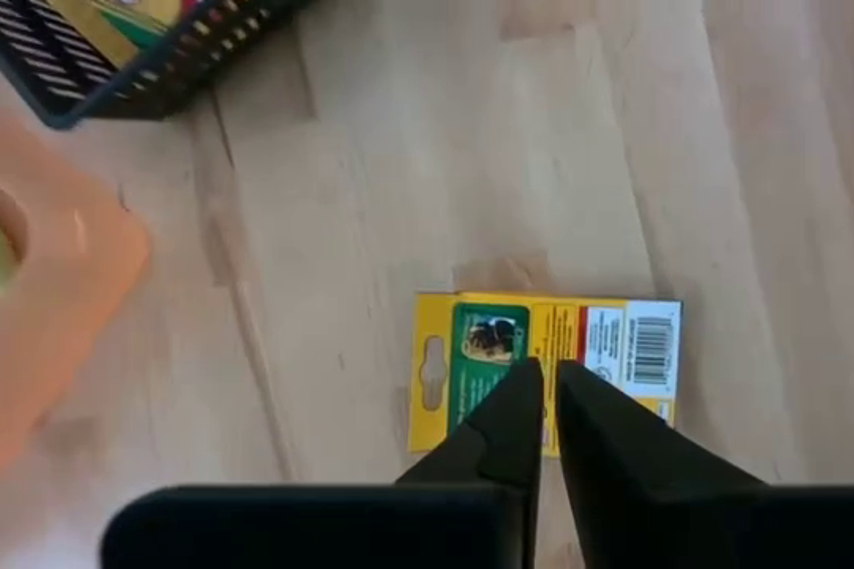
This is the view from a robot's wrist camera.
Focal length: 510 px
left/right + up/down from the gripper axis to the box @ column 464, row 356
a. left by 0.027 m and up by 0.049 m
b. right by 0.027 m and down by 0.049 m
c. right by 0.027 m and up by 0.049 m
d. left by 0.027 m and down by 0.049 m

d

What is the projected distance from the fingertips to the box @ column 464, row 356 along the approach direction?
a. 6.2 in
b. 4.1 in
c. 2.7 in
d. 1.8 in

b

